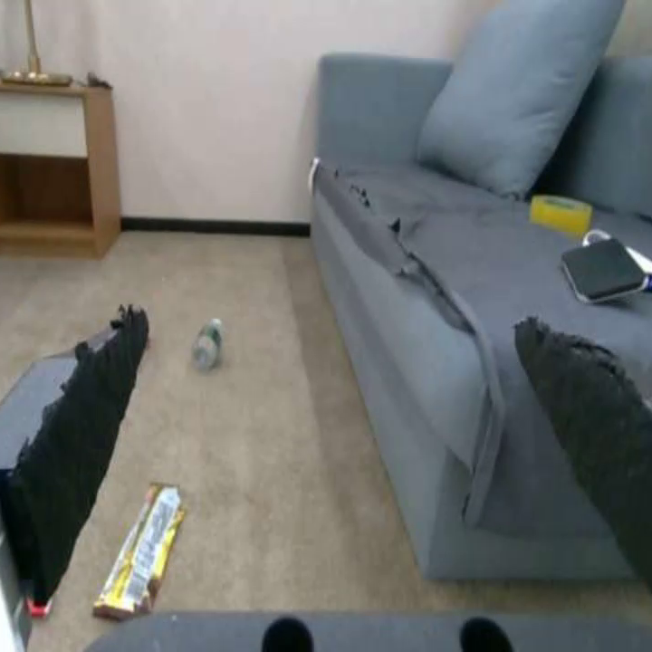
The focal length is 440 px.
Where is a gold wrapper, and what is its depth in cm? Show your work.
Pixel: (139, 550)
Endpoints: (123, 544), (167, 566)
Span in the image = √((167 − 123)² + (566 − 544)²) = 49 px
Actual span ≈ 7.2 cm
Distance from the camera = focal length × actual span / span in the image = 440 × 7.2 / 49 = 64.7 cm
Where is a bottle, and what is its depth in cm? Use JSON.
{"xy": [206, 343], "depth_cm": 105.2}
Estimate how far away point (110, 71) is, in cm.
173.0
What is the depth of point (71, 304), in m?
1.292
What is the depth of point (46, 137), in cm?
146.1
